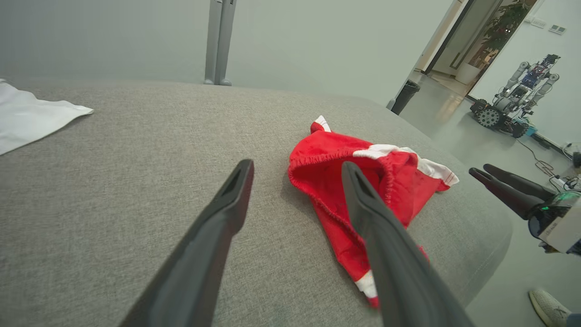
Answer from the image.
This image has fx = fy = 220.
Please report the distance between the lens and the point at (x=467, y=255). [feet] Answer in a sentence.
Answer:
The estimated depth of the point at (x=467, y=255) from the camera is 1.0 feet.
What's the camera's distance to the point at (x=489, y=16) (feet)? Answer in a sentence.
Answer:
The point at (x=489, y=16) appears at a camera distance of 10.8 feet.
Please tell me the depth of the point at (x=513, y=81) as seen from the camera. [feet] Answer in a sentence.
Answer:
Looking through the camera, the point at (x=513, y=81) is about 7.4 feet away.
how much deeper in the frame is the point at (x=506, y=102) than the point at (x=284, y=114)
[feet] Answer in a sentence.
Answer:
In this image, the point at (x=506, y=102) is behind the point at (x=284, y=114) by roughly 6.1 feet.
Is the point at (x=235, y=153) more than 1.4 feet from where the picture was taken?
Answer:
No.
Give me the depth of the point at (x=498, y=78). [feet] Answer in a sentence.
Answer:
Relative to the camera, the point at (x=498, y=78) sits at a depth of 9.3 feet.
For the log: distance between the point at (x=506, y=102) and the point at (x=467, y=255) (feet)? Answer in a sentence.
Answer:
The point at (x=506, y=102) and the point at (x=467, y=255) are 9.6 feet apart.
